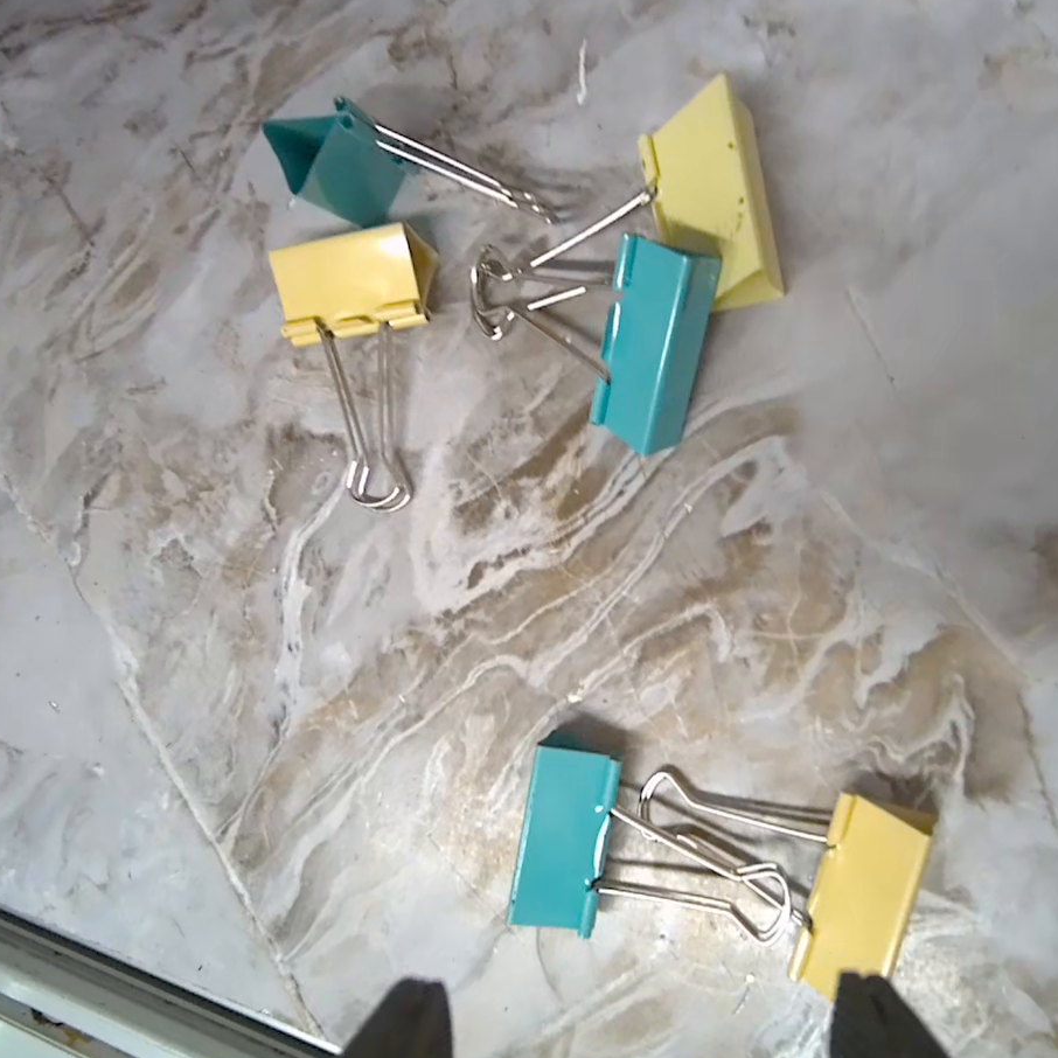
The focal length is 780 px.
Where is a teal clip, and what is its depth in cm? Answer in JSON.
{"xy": [571, 786], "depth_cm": 22.8}
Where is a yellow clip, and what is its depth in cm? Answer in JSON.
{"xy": [703, 168], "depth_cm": 21.2}
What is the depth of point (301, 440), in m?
0.271
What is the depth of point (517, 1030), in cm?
24.9
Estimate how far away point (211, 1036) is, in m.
0.288
